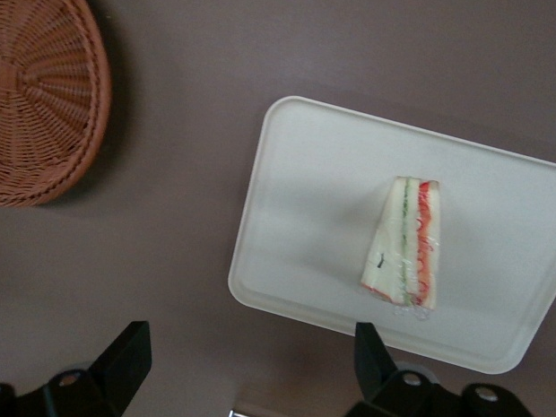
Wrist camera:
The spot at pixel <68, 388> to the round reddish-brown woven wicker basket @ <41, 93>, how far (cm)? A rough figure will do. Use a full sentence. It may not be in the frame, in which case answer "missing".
distance from the spot at pixel <68, 388> to the round reddish-brown woven wicker basket @ <41, 93> is roughly 42 centimetres

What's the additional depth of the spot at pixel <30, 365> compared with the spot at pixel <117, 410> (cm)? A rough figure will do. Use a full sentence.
The spot at pixel <30, 365> is farther from the camera than the spot at pixel <117, 410> by 41 centimetres.

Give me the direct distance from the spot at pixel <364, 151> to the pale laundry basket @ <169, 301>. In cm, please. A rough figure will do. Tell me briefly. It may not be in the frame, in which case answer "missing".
missing

